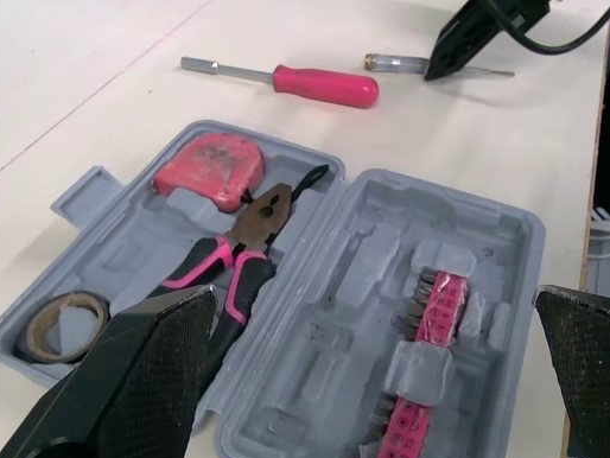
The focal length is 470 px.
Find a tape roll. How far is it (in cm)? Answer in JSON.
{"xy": [37, 348], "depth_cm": 23.3}
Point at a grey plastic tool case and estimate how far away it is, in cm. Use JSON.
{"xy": [300, 383], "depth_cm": 22.9}
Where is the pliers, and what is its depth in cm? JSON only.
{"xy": [242, 247], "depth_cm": 27.5}
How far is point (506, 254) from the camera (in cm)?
28.4
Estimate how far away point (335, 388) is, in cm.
23.0
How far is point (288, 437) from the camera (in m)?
0.215
